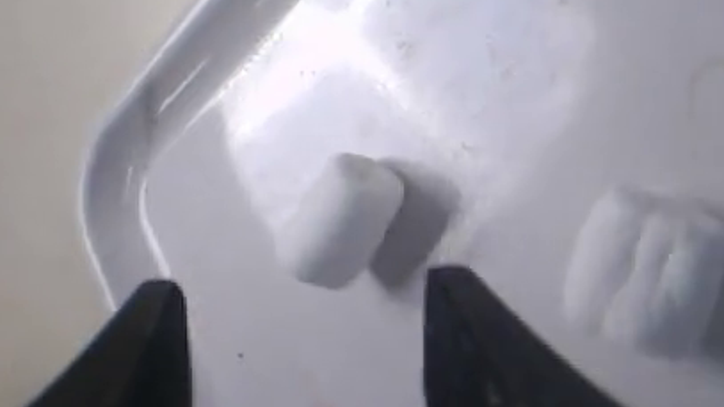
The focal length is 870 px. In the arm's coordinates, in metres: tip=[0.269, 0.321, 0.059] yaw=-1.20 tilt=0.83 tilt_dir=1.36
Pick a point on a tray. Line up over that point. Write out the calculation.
Tray: at (530, 55)
Going straight down, the gripper lands at: (535, 295)
Gap right in the picture ≈ -0.001 m
Gap up in the picture ≈ 0.047 m
Picture right, in the arm's axes = (cos(yaw), sin(yaw)) = (cos(-1.20), sin(-1.20)) = (0.362, -0.932)
Picture up, in the arm's axes = (-sin(yaw), cos(yaw)) = (0.932, 0.362)
Move = gap right * picture right + gap up * picture up = -0.001 * (0.362, -0.932) + 0.047 * (0.932, 0.362) = (0.043, 0.018) m
Goal = tip + move = (0.269, 0.321) + (0.043, 0.018) = (0.312, 0.339) m
Distance to move = sqrt(0.043^2 + 0.018^2) = 0.047 m
Lined up already (within 0.02 m)? 0.047 >= 0.02, so no
